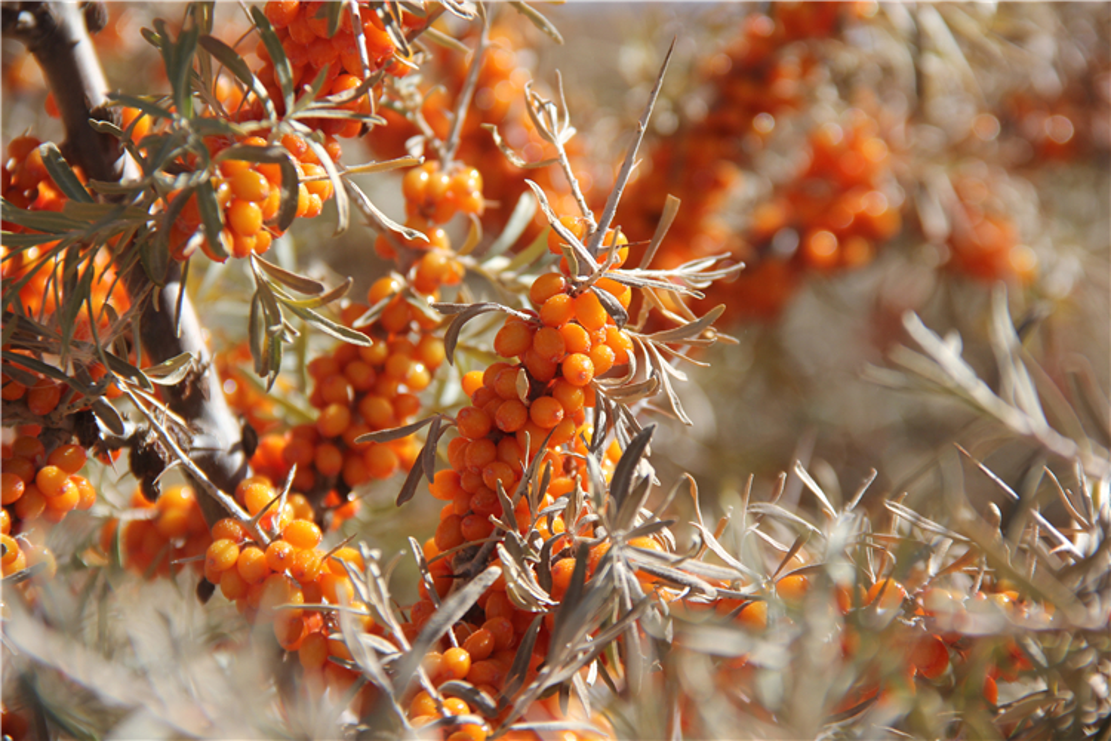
If I'm looking through this camera, how far away is the dense berry bunch @ (254, 197) in millimeters?
=> around 184mm
If I'm looking through this camera, how far away is pixel (196, 185) in millimeters?
=> around 170mm
If I'm looking through this camera, how far away is the green leaf @ (274, 54) in millimeters?
=> around 176mm
If I'm looking through this camera, how far away is the berry cluster @ (495, 472) in millimeters?
=> around 202mm
If I'm looking through this camera, how far away is the thin twig @ (628, 162) in millimeters?
=> around 185mm
